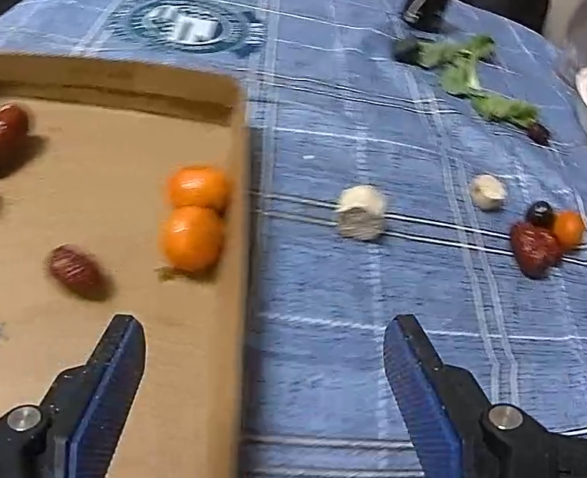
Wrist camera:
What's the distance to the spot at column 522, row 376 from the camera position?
25.6 centimetres

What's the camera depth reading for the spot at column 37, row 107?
29.5 centimetres

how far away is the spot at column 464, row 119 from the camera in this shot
41.7 centimetres

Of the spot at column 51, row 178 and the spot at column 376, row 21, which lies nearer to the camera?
the spot at column 51, row 178

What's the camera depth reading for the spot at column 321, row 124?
36.3 centimetres

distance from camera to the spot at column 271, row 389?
21.9 centimetres

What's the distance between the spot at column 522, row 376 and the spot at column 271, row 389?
15.5 centimetres

